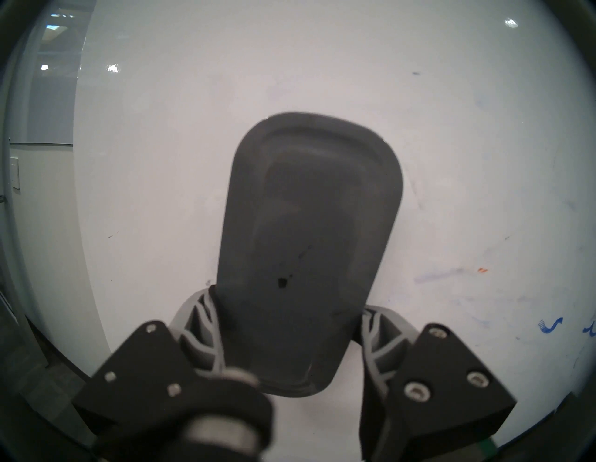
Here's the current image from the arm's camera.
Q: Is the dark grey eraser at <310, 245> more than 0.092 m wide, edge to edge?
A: No
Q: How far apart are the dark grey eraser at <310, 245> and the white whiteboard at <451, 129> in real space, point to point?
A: 0.071 m
